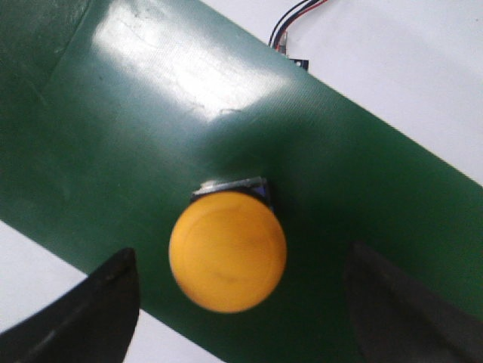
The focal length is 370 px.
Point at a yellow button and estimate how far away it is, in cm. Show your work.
Pixel: (227, 245)
Endpoints: (227, 191), (227, 311)
Span in pixels = 311 - 191 = 120 px
Real span ≈ 4.0 cm
Distance = focal length · real span / span in pixels = 370 · 4.0 / 120 = 12.3 cm
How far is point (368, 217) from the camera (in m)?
0.190
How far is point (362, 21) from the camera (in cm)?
25.0
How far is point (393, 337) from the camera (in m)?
0.085
